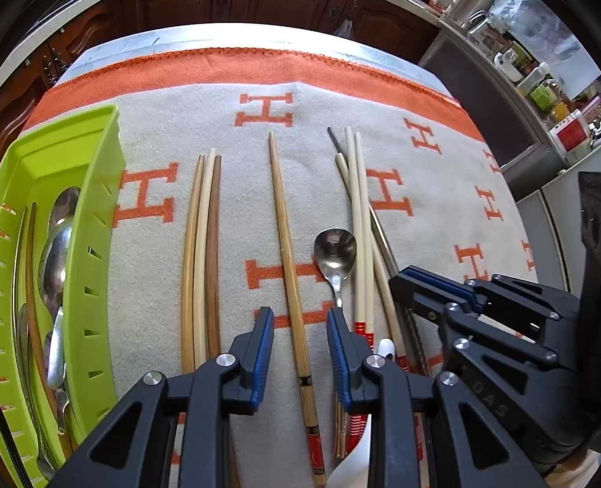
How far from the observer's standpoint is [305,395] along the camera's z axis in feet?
0.37

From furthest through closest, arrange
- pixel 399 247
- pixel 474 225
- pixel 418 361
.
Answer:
1. pixel 474 225
2. pixel 399 247
3. pixel 418 361

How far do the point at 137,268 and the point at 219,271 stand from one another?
5.0 centimetres

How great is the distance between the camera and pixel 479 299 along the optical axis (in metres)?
0.11

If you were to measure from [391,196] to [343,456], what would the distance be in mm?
186

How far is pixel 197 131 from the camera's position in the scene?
0.510ft

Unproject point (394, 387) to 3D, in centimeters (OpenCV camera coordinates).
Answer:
(2.9, 4.3, 6.0)

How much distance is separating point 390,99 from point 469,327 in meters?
0.26

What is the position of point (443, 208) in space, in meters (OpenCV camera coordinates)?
(0.132, -0.033, 0.196)

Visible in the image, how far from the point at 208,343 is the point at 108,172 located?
11.3 cm

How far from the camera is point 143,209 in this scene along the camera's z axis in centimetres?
12.7

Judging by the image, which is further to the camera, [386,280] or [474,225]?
[474,225]

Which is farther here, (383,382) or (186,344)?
(186,344)

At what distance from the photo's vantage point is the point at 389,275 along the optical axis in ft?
0.51

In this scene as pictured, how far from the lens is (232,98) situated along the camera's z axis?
0.576 ft

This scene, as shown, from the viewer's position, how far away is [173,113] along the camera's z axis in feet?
0.51

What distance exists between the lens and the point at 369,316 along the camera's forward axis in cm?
13.4

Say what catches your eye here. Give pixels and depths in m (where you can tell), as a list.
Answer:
- single bamboo chopstick [283, 231]: 0.144 m
- white ceramic spoon [349, 473]
- green tray [99, 183]: 0.094 m
- metal spoon [334, 249]: 0.140 m
